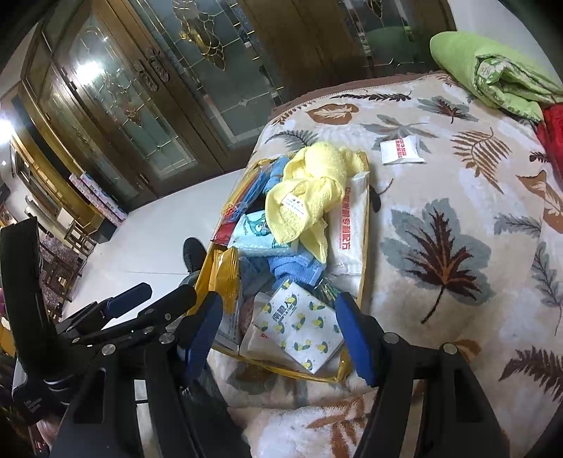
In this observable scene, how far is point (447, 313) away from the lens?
0.16 m

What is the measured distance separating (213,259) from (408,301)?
236mm

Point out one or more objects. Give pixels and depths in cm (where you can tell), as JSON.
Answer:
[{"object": "lemon-print packet", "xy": [299, 328], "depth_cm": 16.8}, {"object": "light blue tissue pack", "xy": [257, 229], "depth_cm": 22.5}, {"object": "yellow towel", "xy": [310, 183], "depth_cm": 21.5}, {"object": "blanket", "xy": [440, 229], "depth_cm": 20.9}, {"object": "rolled green quilt", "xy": [493, 70]}]

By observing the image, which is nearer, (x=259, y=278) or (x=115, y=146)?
(x=259, y=278)

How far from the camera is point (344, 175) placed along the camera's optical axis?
21.5cm

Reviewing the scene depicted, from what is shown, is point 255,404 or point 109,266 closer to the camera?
point 255,404

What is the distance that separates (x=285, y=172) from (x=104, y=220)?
2.57 metres

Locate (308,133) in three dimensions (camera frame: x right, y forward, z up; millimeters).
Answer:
(64, 429, 227)

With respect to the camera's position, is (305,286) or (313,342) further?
(305,286)

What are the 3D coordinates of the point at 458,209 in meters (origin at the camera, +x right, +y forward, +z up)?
(0.233, 0.209, 0.037)

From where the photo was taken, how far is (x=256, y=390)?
0.19 metres

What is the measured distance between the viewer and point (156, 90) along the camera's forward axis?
951 mm

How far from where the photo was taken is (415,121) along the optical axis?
0.33 m

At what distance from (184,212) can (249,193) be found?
126.7 cm

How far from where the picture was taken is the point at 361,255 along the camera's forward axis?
201 millimetres

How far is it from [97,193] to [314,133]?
7.870 feet

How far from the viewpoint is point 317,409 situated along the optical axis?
130 mm

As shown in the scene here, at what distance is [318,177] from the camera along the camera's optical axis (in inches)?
8.48
